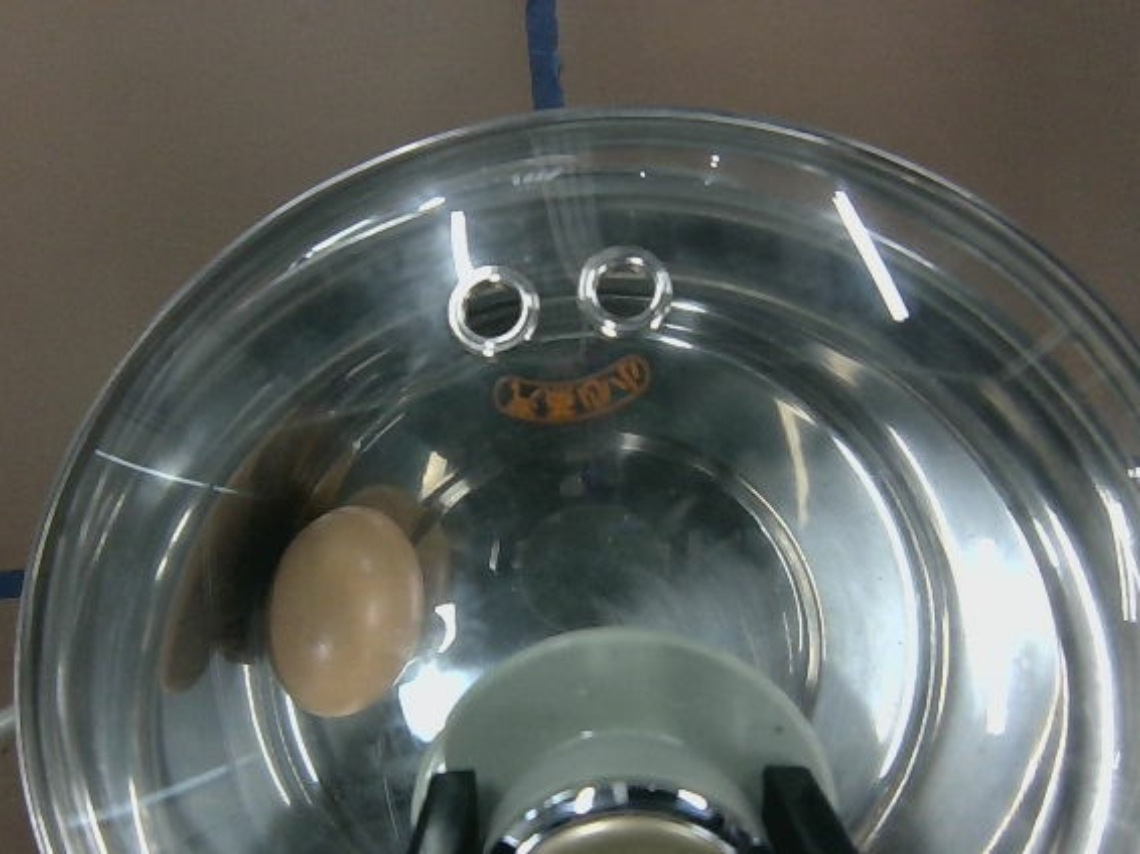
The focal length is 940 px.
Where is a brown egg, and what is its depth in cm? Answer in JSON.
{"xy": [349, 579], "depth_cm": 25.1}
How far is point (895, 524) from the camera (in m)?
0.258
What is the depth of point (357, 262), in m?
0.201
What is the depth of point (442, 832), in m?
0.129
